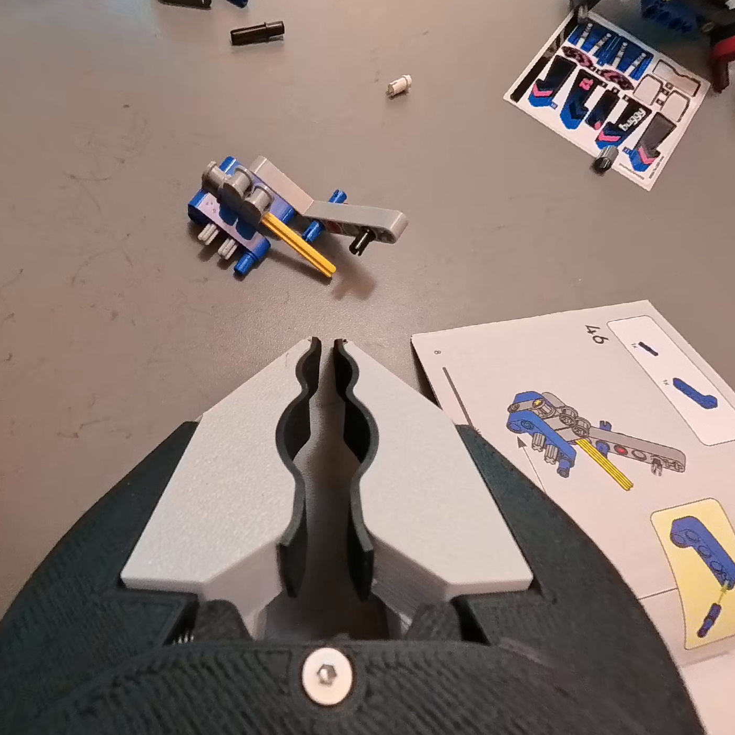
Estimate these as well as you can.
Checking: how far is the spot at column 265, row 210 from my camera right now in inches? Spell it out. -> six inches
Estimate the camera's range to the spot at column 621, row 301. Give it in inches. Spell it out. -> seven inches
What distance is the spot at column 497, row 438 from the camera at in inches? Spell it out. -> six inches
